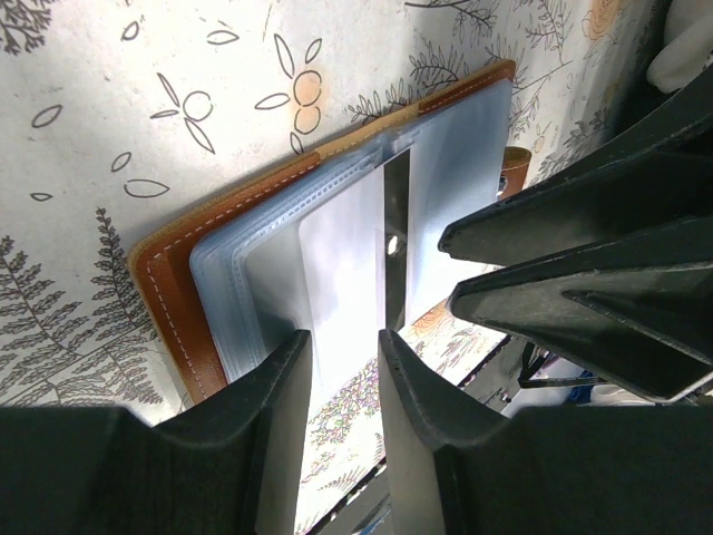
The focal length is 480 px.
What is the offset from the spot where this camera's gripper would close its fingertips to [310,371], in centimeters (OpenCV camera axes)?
(-1.0, 1.2, -0.2)

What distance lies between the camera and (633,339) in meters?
0.158

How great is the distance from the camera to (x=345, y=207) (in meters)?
0.140

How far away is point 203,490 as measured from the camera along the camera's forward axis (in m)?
0.050

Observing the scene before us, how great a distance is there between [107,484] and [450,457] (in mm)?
30

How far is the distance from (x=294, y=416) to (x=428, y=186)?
3.81 inches

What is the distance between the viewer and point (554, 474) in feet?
0.105

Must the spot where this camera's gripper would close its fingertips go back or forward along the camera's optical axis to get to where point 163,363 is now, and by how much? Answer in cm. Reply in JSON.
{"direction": "back", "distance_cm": 2.1}

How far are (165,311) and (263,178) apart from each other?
1.60 inches

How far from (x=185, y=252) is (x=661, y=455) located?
0.100 meters

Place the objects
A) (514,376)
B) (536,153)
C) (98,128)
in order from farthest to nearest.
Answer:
(514,376) > (536,153) > (98,128)

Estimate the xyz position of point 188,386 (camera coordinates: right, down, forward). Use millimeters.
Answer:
(-45, 32, 128)

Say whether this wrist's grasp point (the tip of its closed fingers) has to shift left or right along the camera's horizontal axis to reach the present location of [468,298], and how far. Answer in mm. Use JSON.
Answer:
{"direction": "right", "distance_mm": 39}

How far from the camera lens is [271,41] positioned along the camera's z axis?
0.109 meters

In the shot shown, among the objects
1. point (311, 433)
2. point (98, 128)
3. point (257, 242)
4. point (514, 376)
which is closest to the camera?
point (98, 128)

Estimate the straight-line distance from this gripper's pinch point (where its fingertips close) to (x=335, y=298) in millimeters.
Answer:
13

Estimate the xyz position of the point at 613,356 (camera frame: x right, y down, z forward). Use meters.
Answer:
(0.086, 0.030, 0.160)

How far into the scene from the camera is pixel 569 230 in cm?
17.3

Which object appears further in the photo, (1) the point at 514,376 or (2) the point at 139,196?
(1) the point at 514,376

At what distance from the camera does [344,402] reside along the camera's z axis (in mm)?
220

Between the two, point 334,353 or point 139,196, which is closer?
point 139,196

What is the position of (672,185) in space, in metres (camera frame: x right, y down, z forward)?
(0.104, -0.027, 0.158)

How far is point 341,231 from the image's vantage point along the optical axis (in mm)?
143

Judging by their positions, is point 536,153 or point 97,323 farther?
point 536,153

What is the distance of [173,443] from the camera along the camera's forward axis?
1.65 inches

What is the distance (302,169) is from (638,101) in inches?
11.48

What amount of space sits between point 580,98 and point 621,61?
0.050 meters
